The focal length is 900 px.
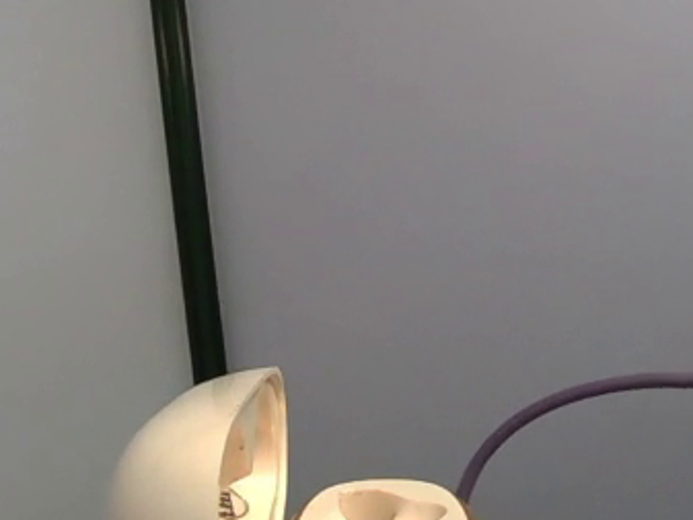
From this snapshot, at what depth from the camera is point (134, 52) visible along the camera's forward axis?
0.954 meters

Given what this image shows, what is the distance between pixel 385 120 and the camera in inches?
34.31

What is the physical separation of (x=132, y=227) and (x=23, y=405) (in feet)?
0.706

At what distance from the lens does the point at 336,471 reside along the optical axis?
3.137 feet

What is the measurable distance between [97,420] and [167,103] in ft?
1.126

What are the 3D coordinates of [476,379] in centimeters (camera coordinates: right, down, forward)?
(12.4, 11.2, 85.7)

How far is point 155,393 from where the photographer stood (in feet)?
3.171

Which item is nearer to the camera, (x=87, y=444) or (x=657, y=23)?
(x=657, y=23)

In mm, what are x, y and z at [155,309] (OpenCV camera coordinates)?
(-203, 51, 970)

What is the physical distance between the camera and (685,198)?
2.413ft

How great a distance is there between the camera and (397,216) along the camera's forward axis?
0.880 meters

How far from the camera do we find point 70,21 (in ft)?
2.884

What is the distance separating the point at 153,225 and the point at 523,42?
43.8 centimetres

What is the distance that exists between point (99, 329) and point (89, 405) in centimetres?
7.3

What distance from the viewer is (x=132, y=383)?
94.0 cm

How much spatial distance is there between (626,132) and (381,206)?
251 mm

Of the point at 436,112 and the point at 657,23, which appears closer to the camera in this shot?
the point at 657,23

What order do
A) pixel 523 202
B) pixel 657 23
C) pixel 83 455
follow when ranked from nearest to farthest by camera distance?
pixel 657 23
pixel 523 202
pixel 83 455

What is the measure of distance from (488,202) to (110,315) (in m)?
0.395

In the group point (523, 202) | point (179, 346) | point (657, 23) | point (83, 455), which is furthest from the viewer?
point (179, 346)

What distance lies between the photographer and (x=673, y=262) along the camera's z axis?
748 millimetres

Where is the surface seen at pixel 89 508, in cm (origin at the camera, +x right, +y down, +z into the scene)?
(-24.6, 23.7, 88.7)
